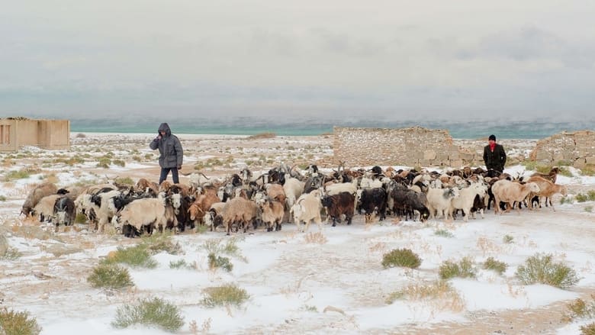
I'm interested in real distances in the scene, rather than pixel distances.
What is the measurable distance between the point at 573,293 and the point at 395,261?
2361mm

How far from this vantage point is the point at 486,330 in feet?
19.3

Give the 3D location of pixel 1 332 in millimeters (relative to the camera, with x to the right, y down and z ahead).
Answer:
(-2687, 1498, 5145)

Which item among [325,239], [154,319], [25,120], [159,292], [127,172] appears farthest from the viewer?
[25,120]

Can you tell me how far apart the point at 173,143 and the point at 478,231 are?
8.01 metres

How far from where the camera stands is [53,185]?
13.3m

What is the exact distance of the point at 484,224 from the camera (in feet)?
39.5

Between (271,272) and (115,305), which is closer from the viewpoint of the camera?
(115,305)

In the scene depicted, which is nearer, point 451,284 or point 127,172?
point 451,284

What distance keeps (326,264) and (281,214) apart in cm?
302

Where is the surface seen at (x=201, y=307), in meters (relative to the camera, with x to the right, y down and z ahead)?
(-1.08, 1.58, 6.37)

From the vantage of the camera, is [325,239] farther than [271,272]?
Yes

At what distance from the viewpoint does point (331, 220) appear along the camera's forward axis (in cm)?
1311

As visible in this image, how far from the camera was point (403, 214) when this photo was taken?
1337cm

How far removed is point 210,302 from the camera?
6.36 metres

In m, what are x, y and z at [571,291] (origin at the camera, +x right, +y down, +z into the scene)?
(3.57, 1.61, 7.38)

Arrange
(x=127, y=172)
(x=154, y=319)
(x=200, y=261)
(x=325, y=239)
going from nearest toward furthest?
(x=154, y=319)
(x=200, y=261)
(x=325, y=239)
(x=127, y=172)

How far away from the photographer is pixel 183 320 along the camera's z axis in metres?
5.90

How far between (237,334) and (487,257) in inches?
198

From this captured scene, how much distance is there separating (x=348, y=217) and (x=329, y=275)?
4270mm

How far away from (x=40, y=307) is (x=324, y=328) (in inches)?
123

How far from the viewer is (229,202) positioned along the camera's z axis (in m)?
11.2

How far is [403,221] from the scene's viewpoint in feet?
41.5
